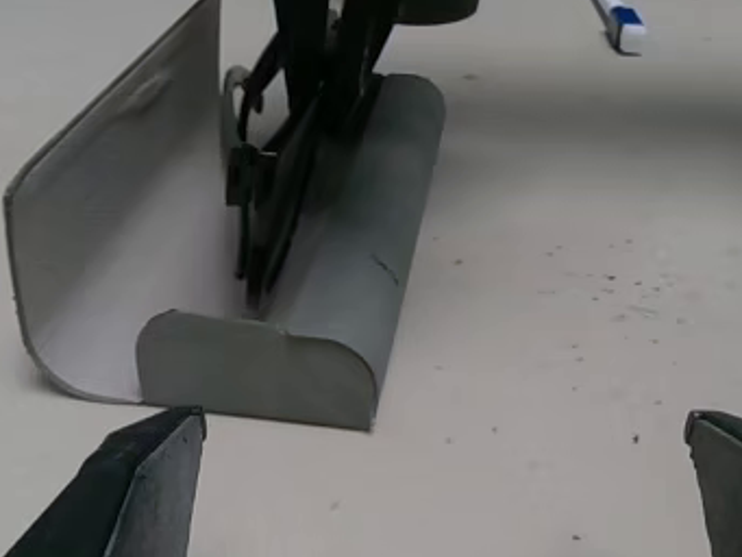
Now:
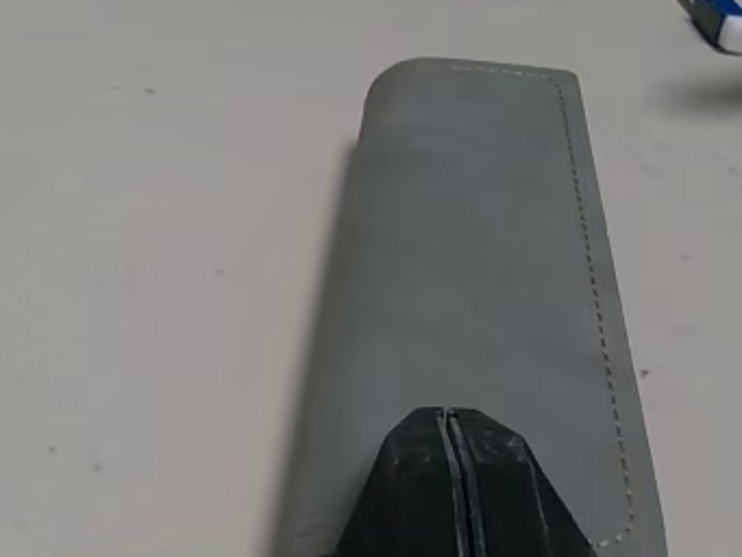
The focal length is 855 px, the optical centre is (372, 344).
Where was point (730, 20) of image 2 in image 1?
[626, 28]
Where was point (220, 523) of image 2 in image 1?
[126, 340]
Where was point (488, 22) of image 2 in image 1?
[427, 42]
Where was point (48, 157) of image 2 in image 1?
hidden
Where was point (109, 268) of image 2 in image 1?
hidden
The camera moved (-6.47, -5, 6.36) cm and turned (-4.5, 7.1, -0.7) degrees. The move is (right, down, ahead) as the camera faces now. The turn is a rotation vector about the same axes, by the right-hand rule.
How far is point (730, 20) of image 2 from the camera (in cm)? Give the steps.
Same point in image 1: (626, 28)
Lens distortion: small
With the camera's turn undone = (626, 28) rotated by (4.5, -7.1, 0.7) degrees = (525, -38)
Parallax in x = 525 - 730 = -205 px
Pixels from centre = 525 - 372 = 153 px
Depth = (focal length · move right - pixels from centre · move ahead) / parallax = (855 · (-6.47) - 153 · 6.36) / (-205) = (-5531.85 - 973.08) / (-205) = -6504.93 / (-205) = 31.7 cm
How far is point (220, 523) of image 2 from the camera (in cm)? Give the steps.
Same point in image 1: (126, 340)
Lens distortion: small
With the camera's turn undone = (126, 340) rotated by (4.5, -7.1, 0.7) degrees = (6, 267)
Parallax in y = 267 - 523 = -256 px
Pixels from centre = 267 - 344 = -77 px
Depth = (focal length · move down - pixels from centre · move ahead) / parallax = (855 · (-5) - (-77) · 6.36) / (-256) = (-4275 - (-489.72)) / (-256) = -3785.28 / (-256) = 14.8 cm
